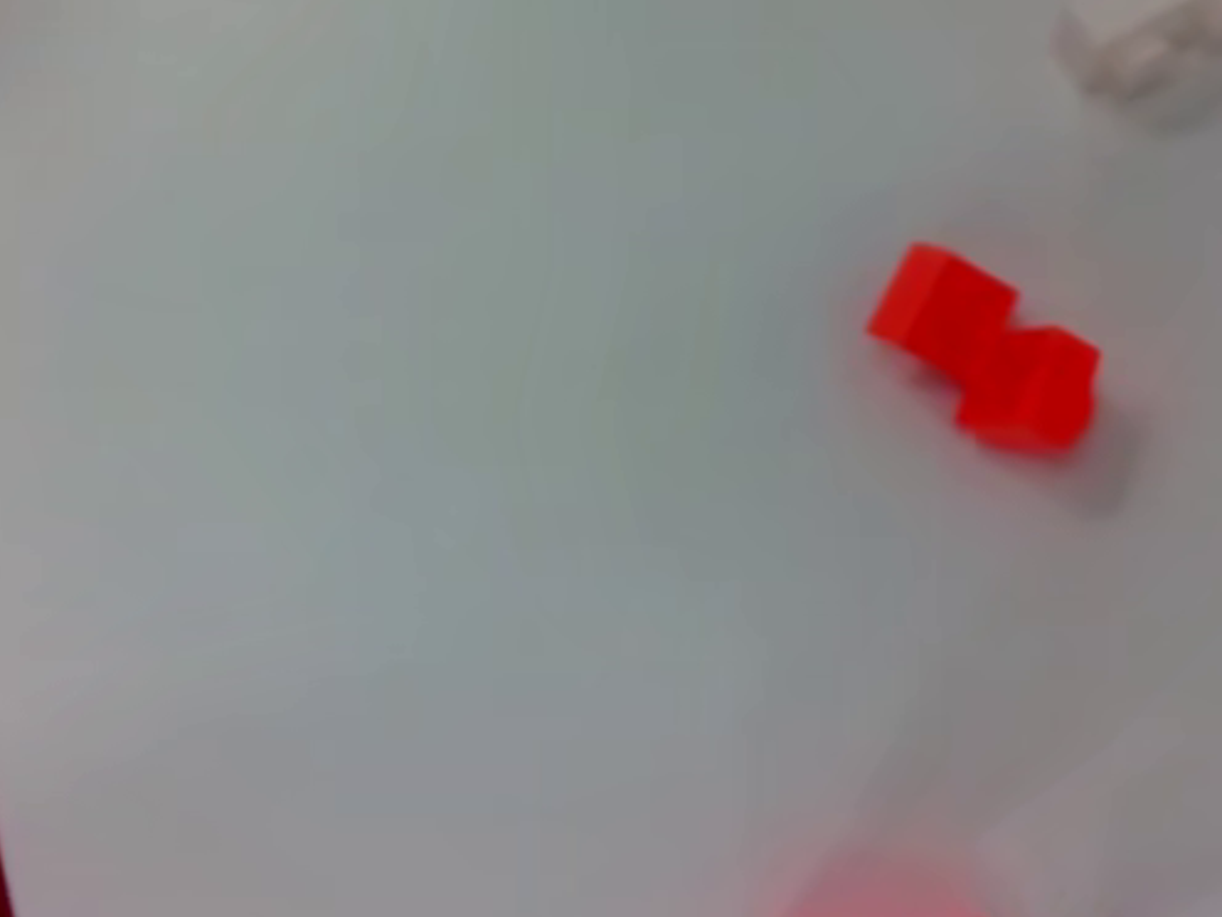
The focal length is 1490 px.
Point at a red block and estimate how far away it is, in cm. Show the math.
Position in the image: (942, 311)
Opposite edges: (890, 281), (993, 339)
Size in the image = sqrt((993 - 890)^2 + (339 - 281)^2) = 118 px
Physical size: about 1.8 cm
Distance from the camera = focal length * physical size / size in the image = 1490 * 1.8 / 118 = 22.7 cm
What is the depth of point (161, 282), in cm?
26.6
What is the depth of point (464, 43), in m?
0.267
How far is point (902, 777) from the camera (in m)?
0.224
